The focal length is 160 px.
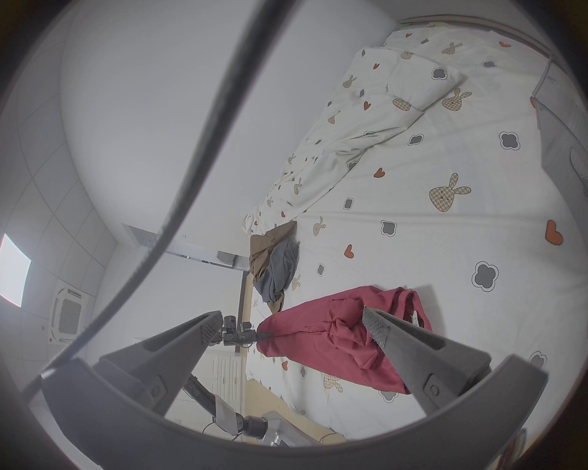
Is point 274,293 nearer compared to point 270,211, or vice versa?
point 274,293

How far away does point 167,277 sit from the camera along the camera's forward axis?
246.0 centimetres

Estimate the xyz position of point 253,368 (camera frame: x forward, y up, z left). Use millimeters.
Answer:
(835, -876, 262)

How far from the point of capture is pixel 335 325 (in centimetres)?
32.9

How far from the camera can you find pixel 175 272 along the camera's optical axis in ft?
8.44

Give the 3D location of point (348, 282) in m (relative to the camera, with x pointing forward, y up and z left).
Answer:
(0.425, -0.135, -0.154)

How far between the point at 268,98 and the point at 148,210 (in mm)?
1872

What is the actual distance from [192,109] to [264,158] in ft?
1.98

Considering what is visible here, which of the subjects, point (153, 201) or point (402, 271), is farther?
point (153, 201)

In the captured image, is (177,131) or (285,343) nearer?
(285,343)

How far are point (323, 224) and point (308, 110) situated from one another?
0.72 meters

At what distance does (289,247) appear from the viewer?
755 millimetres

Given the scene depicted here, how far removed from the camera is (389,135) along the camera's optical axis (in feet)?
1.23

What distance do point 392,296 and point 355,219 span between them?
0.26m

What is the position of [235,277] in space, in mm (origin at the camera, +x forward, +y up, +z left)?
(3070, -859, 1190)

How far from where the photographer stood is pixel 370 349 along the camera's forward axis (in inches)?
10.22

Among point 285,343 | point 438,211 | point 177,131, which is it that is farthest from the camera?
point 177,131

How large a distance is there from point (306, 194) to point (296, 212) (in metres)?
0.16

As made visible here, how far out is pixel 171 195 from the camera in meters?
1.33

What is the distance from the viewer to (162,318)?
2094mm

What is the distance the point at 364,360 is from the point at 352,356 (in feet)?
0.16

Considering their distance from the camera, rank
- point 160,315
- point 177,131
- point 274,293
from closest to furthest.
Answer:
point 274,293, point 177,131, point 160,315

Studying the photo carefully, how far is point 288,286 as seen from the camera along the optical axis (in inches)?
28.94
